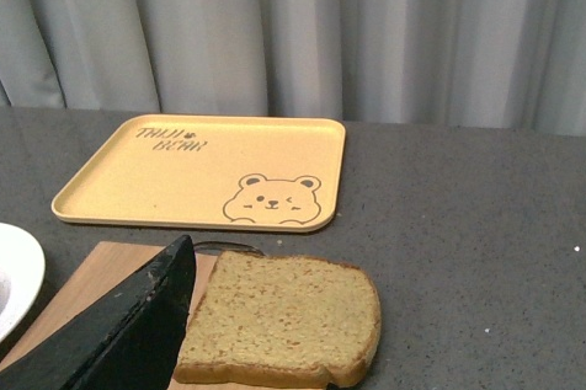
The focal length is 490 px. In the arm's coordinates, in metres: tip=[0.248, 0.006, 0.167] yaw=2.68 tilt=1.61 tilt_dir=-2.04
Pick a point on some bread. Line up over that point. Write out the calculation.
Bread: pixel (284, 320)
Going straight down, the gripper lands: below the image
Gap right in the image ≈ -0.063 m
Gap up in the image ≈ 0.194 m
Image right, in the arm's axes = (cos(yaw), sin(yaw)) = (cos(2.68), sin(2.68)) = (-0.895, 0.445)
Image up, in the arm's axes = (-sin(yaw), cos(yaw)) = (-0.445, -0.895)
Move = gap right · image right + gap up · image up = -0.063 · (-0.895, 0.445) + 0.194 · (-0.445, -0.895) = (-0.030, -0.202) m
New position = tip + move = (0.248, 0.006) + (-0.030, -0.202) = (0.218, -0.196) m
Distance to move = √((-0.030)² + (-0.202)²) = 0.204 m
Lined up before the move (within 0.02 m)? 0.204 ≥ 0.02, so no
